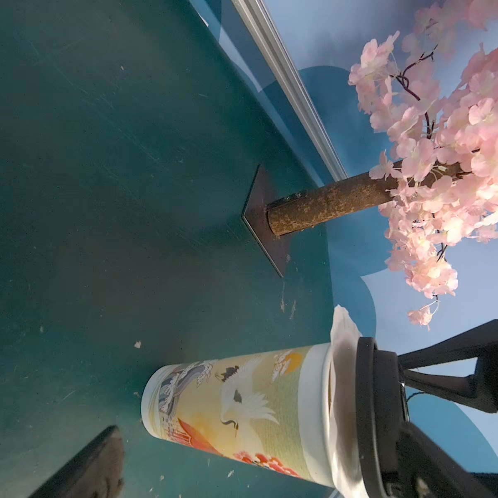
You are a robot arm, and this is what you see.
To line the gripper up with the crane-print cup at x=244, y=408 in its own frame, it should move 0.01 m to the left and 0.07 m down.
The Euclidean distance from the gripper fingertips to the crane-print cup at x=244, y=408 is 0.09 m.
